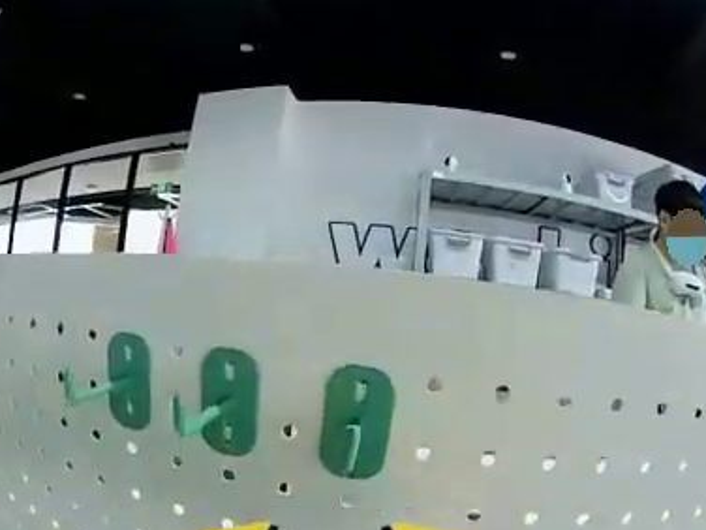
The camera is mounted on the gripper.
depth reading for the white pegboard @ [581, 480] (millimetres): 123
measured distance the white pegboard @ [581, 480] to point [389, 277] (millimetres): 113
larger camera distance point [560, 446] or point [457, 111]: point [457, 111]
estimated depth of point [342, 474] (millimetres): 135
